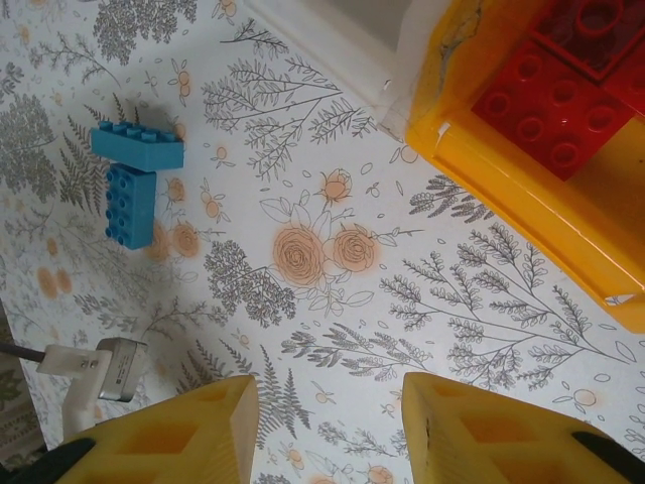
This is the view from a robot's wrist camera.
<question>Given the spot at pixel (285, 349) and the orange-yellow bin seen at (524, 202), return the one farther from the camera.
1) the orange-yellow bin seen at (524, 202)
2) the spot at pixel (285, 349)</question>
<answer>2</answer>
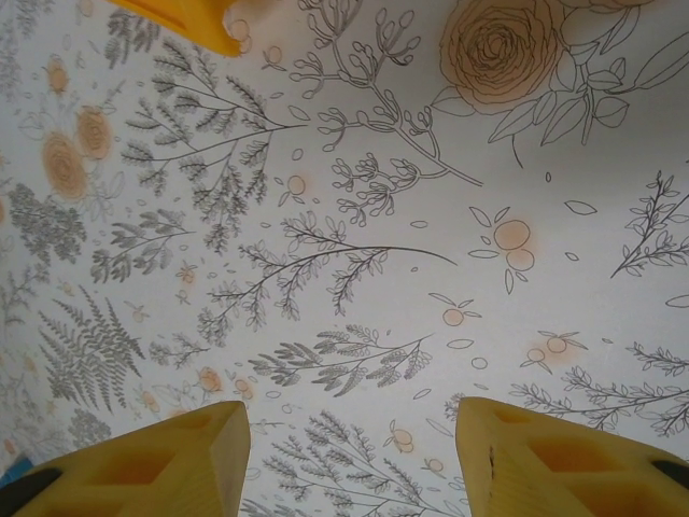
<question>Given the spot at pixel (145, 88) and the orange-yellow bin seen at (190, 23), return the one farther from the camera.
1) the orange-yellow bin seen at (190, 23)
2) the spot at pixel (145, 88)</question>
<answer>2</answer>
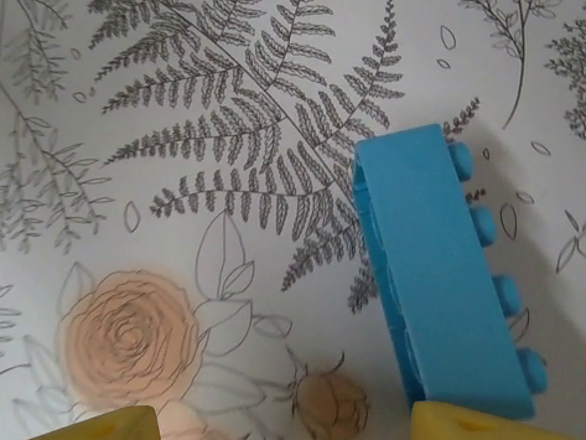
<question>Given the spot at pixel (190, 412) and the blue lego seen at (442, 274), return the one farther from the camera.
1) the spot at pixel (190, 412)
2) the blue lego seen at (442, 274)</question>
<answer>1</answer>
